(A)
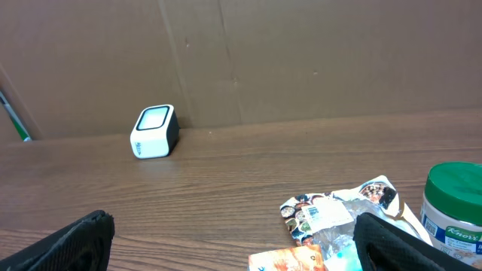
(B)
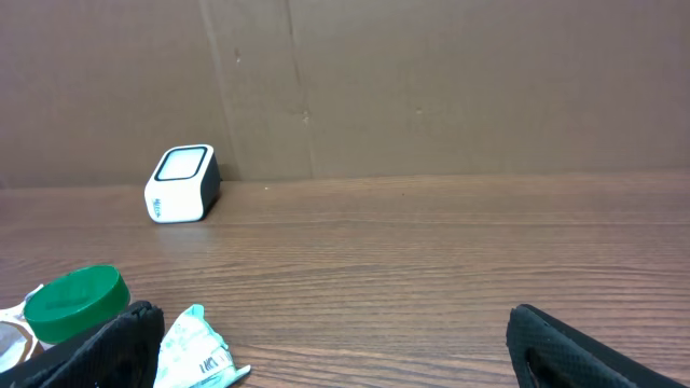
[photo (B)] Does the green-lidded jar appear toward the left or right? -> Left
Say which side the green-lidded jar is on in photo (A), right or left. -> Right
